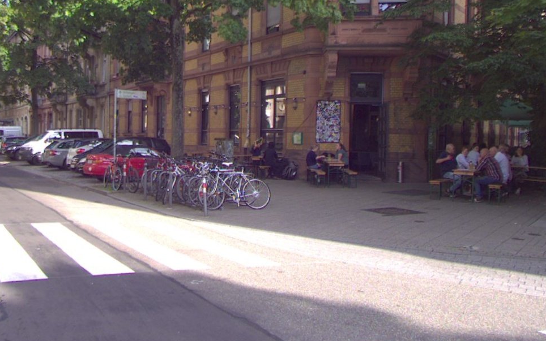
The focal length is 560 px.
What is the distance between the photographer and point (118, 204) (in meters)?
12.7

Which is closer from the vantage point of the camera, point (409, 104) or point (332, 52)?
point (332, 52)

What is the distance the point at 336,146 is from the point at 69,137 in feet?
41.4

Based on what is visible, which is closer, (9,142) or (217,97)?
(217,97)

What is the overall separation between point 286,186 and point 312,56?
5119mm

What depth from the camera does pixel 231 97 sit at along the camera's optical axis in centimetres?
2490

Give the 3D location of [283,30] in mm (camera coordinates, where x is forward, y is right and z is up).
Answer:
(21281, 368, 5025)

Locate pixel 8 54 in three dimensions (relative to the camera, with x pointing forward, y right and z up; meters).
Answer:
(33.39, -16.81, 7.17)

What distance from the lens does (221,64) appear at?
25.2 m

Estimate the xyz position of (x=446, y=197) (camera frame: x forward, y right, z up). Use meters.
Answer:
(15.59, 4.30, -0.63)

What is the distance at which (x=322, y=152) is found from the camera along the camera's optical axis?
785 inches

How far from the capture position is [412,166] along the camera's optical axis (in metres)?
20.2

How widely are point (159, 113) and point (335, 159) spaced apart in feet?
53.3

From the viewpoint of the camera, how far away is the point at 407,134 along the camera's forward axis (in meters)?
20.3

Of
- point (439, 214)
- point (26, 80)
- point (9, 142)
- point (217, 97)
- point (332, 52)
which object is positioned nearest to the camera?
point (439, 214)

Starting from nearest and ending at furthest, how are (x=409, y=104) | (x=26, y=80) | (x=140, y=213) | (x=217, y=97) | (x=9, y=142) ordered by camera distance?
1. (x=140, y=213)
2. (x=409, y=104)
3. (x=217, y=97)
4. (x=26, y=80)
5. (x=9, y=142)

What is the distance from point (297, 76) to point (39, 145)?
15.6 metres

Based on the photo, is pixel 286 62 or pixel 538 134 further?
pixel 286 62

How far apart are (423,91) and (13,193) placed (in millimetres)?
12172

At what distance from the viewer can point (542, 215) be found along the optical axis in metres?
12.7

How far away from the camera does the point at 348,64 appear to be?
2005 centimetres

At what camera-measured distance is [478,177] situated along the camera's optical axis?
15.6 meters

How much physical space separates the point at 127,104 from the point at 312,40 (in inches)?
743
